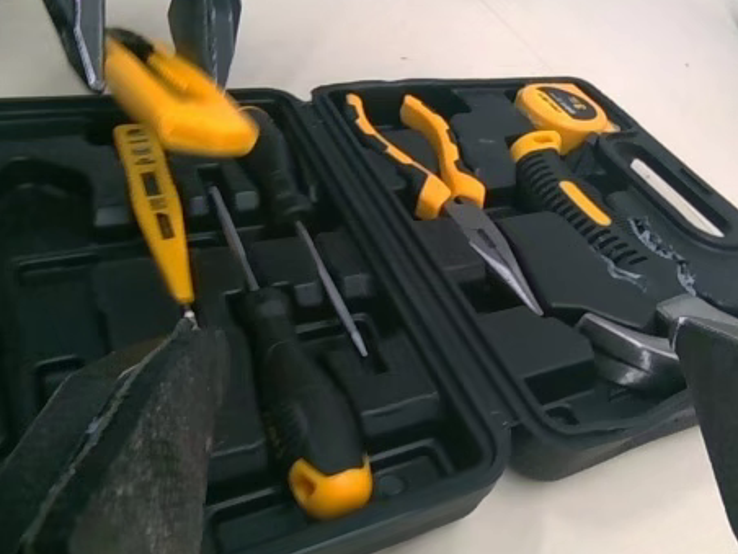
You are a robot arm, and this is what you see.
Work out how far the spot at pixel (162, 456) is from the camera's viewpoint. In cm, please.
7.3

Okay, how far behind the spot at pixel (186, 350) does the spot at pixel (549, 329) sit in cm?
14.8

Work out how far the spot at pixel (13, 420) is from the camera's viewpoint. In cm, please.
18.2

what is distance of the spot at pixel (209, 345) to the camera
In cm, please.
9.6

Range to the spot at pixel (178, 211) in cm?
24.7

